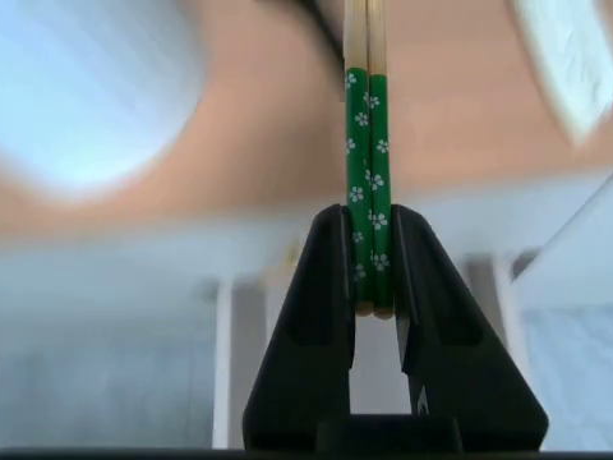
The spot at pixel <415, 37>: less than 10 cm from camera? Reply YES or NO.
NO
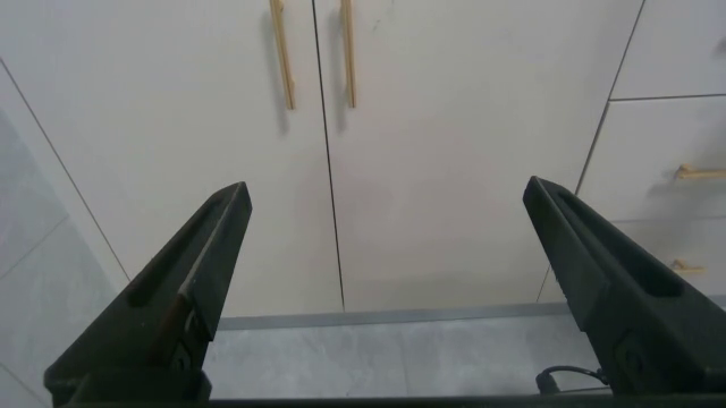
The spot at pixel <646, 201>: less than 100 cm from camera? Reply YES or NO.
YES
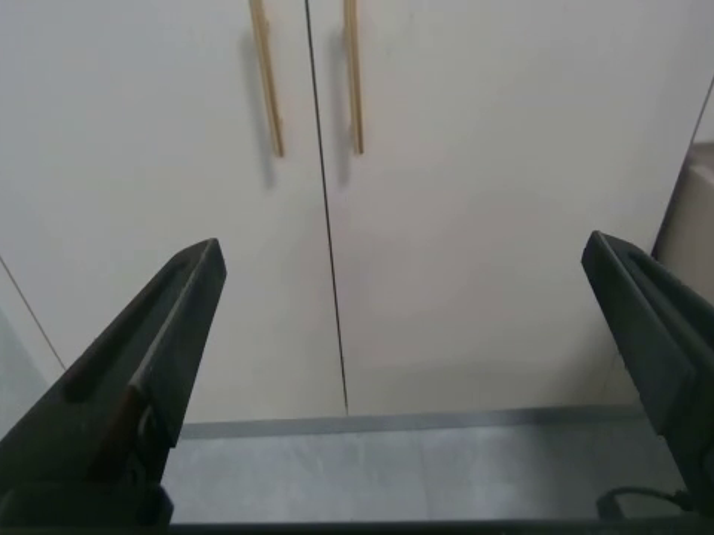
The spot at pixel <366, 134>: less than 25 cm from camera? Reply YES or NO.
NO
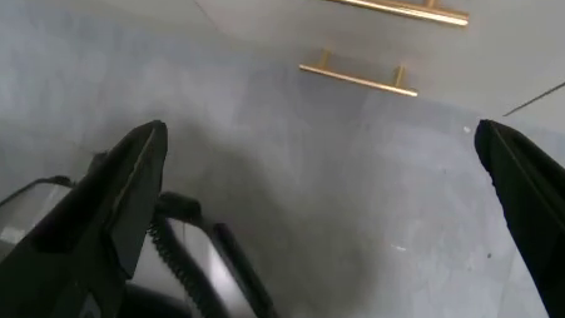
The spot at pixel <213, 203>: less than 200 cm from camera? Reply YES or NO.
YES
